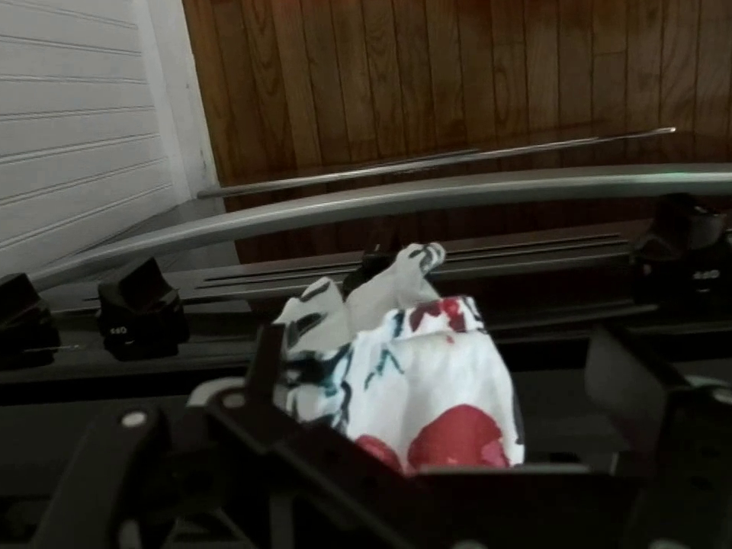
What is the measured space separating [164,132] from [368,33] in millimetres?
425

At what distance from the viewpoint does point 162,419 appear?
10.6cm

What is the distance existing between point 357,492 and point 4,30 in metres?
0.76

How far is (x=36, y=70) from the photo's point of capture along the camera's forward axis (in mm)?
678

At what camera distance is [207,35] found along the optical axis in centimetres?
109.4

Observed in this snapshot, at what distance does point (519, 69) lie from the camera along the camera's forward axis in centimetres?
106.0

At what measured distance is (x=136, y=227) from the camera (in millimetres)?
854

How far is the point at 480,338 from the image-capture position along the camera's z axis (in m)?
0.21

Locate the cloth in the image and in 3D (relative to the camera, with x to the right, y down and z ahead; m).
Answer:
(428, 374), at (0.022, 0.035, 0.199)

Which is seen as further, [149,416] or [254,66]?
[254,66]

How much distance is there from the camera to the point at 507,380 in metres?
0.21

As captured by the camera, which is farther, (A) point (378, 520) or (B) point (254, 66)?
(B) point (254, 66)

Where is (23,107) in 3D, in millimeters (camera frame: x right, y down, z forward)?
(-411, -201, 650)

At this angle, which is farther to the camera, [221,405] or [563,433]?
[563,433]

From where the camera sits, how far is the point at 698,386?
4.90 inches

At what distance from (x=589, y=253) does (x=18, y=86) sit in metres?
0.66

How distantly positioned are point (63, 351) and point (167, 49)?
0.86 m

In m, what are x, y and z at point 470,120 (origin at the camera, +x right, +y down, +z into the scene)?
(0.200, -0.297, 1.097)
